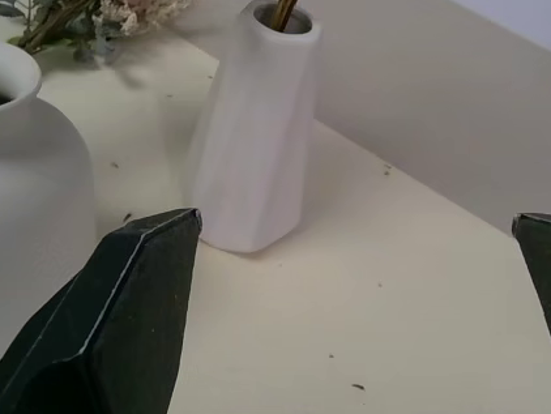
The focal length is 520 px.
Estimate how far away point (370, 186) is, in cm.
42.1
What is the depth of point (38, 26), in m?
0.40
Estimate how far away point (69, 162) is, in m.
0.21
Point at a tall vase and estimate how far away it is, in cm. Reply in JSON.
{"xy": [250, 148], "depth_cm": 28.2}
